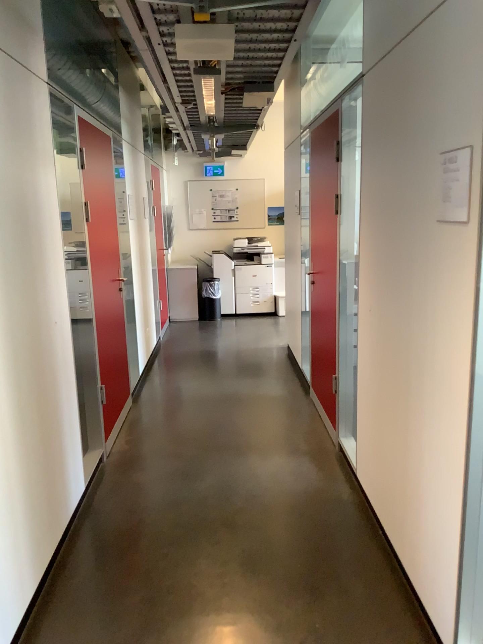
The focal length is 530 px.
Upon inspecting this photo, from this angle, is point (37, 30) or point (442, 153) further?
point (37, 30)

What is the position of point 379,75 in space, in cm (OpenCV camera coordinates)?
(59, -102, 227)

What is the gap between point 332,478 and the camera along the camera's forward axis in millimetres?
3088

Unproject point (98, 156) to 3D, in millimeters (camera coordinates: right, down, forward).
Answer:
(-932, -1041, 3490)

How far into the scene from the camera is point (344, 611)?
2080mm

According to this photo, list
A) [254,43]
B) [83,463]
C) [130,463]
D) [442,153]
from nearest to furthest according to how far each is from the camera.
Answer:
[442,153]
[254,43]
[83,463]
[130,463]

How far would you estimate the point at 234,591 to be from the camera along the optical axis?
2203 mm

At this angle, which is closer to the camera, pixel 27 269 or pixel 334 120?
pixel 27 269

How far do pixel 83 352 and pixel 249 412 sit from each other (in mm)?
1525

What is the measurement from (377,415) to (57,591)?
62.4 inches

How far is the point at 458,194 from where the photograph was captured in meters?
1.57

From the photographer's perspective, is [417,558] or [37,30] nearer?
[417,558]

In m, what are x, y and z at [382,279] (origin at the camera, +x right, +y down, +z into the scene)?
(0.62, -0.16, 2.35)

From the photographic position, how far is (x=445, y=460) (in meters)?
1.71

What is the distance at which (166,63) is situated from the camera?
3.03 meters

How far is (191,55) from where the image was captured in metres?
2.50

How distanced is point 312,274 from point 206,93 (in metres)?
1.43

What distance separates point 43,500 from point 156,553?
1.93 feet

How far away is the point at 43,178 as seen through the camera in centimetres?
231

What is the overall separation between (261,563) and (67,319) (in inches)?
58.4

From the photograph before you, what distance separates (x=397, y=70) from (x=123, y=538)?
2.39 meters

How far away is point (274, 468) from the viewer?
3.23 meters

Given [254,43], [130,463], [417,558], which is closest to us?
[417,558]
